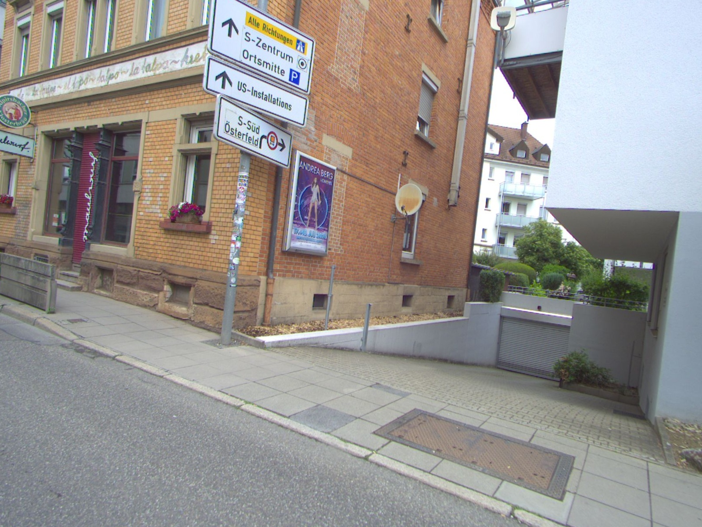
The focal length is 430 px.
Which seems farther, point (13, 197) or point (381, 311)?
point (13, 197)

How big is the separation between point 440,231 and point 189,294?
893cm

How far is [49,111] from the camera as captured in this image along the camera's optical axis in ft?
38.9

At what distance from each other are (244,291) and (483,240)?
40623mm

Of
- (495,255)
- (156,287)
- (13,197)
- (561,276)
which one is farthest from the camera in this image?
(495,255)

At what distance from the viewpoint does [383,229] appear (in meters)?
11.6

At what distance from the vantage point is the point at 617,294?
15681 millimetres

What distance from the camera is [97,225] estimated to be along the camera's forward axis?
10392mm

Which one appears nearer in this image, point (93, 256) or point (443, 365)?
point (93, 256)

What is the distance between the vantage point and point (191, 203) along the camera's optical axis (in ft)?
28.8

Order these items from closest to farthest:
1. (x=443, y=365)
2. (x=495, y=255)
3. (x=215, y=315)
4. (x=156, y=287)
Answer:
(x=215, y=315) < (x=156, y=287) < (x=443, y=365) < (x=495, y=255)

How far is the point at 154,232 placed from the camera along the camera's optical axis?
8.95 meters

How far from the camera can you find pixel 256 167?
25.3 feet

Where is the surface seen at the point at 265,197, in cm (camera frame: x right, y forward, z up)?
(-155, 797, 115)

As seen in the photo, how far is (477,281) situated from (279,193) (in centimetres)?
1282

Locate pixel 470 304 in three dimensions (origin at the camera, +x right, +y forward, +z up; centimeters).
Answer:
(432, 1543, -140)

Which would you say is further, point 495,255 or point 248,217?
point 495,255

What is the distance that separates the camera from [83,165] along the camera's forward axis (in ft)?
36.5

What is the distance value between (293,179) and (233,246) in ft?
6.90

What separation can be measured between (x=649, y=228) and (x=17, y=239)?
602 inches

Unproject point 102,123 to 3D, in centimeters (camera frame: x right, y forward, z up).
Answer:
(-568, 1028, 307)

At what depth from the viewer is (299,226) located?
8.59m

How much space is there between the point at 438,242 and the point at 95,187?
32.7 ft
